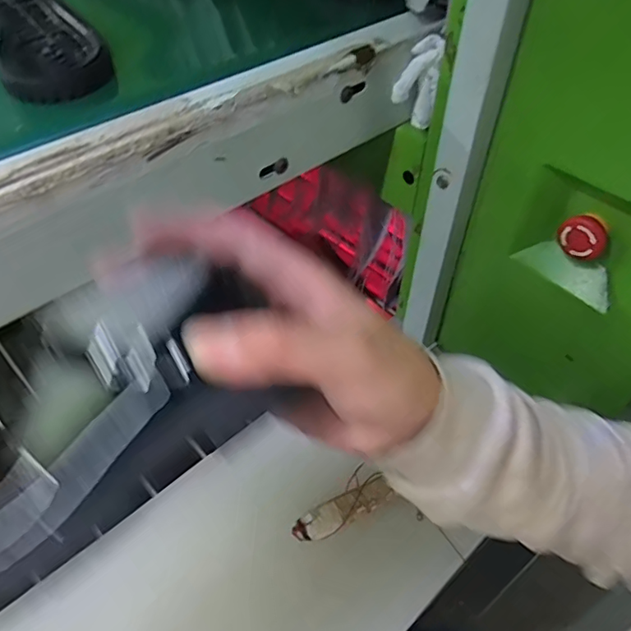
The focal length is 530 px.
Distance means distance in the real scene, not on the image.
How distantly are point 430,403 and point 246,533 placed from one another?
0.320 metres

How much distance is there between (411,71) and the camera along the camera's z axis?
460 millimetres

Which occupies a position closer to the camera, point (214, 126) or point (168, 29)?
point (214, 126)

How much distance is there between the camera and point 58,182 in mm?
309

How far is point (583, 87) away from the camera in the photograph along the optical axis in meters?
0.490

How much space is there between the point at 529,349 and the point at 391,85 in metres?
0.283

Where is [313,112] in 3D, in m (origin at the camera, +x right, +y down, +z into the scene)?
(-0.002, -0.161, 0.420)

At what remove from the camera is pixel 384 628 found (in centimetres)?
46.9

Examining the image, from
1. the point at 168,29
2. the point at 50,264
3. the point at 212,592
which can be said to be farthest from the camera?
the point at 168,29

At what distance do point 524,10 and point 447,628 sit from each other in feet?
2.034

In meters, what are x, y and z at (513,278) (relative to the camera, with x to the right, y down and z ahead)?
(0.184, -0.035, 0.496)

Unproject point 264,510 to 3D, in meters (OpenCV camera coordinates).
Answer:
(-0.049, 0.189, 0.517)

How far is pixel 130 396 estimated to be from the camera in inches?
9.08

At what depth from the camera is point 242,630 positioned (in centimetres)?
47.2

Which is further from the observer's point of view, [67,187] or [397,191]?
[397,191]

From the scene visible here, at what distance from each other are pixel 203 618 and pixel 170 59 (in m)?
0.740

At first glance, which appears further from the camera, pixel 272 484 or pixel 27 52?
pixel 272 484

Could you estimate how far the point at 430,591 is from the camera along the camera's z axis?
47.1 centimetres

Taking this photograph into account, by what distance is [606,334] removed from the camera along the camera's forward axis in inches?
18.07

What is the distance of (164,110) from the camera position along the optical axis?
0.361 meters

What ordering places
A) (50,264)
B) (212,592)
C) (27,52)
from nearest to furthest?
(50,264) < (27,52) < (212,592)

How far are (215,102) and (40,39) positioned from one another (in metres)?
0.187

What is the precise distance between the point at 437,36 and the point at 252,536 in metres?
0.478
